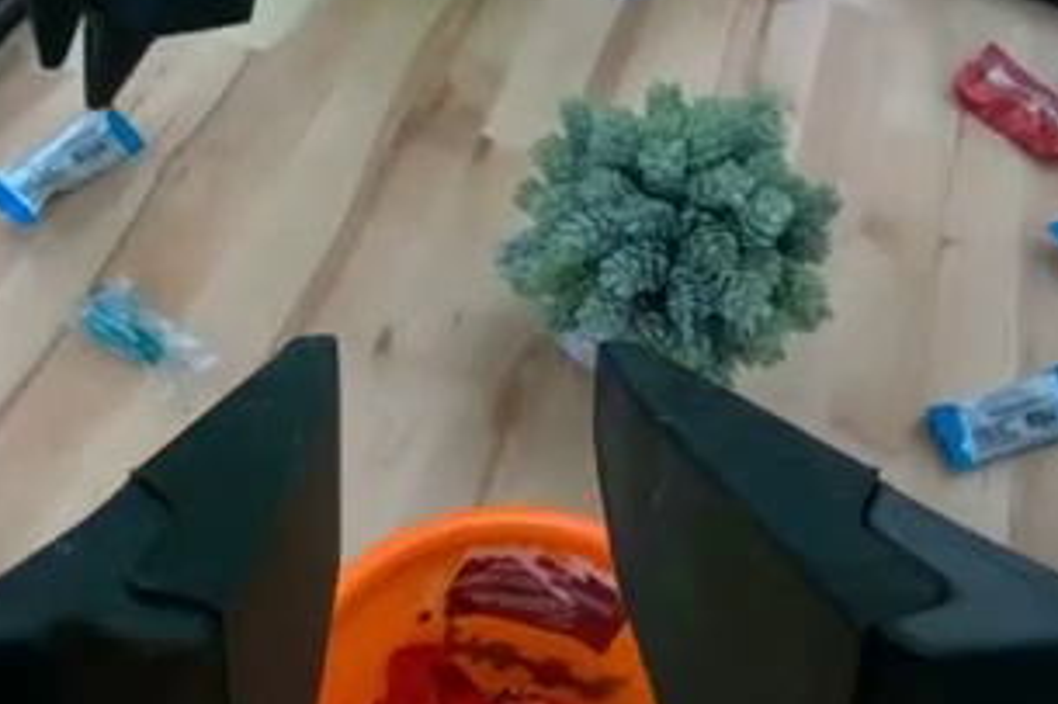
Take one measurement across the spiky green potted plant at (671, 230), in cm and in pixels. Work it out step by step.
True size: about 12.8 cm
Edges: (532, 216), (825, 247)
Size in the image = sqrt((825 - 532)^2 + (247 - 216)^2) = 295 px
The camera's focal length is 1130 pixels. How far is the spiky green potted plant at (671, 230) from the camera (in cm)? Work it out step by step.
Distance = focal length * true size / size in the image = 1130 * 12.8 / 295 = 49.0 cm
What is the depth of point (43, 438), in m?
0.497
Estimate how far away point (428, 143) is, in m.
0.637
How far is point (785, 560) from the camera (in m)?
0.068
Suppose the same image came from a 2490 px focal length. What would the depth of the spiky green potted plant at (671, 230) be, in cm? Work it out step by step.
Distance = focal length * true size / size in the image = 2490 * 12.8 / 295 = 108.0 cm
